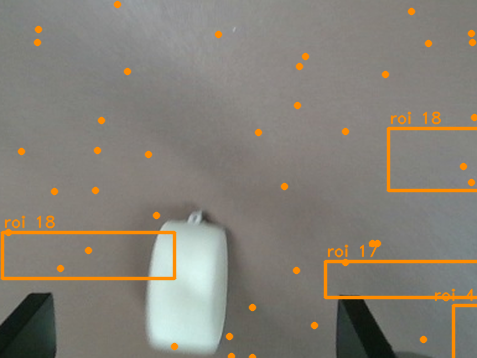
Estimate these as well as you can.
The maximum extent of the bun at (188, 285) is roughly 6.8 centimetres.
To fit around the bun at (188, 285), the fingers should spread 4.0 centimetres.
